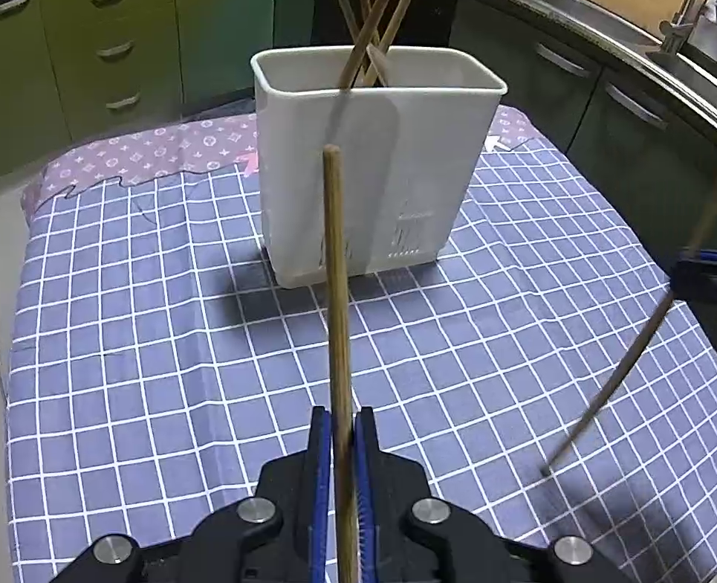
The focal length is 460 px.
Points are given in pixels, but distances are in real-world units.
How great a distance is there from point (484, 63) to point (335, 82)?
0.875 meters

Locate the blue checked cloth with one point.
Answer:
[166, 343]

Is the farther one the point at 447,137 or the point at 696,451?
the point at 696,451

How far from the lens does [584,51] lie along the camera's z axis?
0.743 meters

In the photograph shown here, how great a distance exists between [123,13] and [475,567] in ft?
5.672

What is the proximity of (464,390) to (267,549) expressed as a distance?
0.247 metres

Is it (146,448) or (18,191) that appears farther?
(18,191)

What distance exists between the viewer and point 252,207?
0.386 metres

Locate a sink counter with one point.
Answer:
(709, 68)

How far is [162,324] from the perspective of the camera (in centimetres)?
30.1

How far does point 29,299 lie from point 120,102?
59.94 inches

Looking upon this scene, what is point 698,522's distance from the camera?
9.67 inches

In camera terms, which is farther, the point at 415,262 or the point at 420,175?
the point at 415,262

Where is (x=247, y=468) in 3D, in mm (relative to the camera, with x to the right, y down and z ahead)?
(-65, 103, 248)

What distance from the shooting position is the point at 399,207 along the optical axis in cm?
30.1

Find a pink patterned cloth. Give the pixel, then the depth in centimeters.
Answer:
[151,150], 42.6 centimeters

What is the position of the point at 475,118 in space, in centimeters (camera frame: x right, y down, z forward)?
(7.1, -10.4, 25.7)

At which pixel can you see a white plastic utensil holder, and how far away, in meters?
(382, 172), 0.269 meters

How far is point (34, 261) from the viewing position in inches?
12.56

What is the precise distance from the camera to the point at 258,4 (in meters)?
1.503

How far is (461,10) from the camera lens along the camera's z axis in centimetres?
93.5
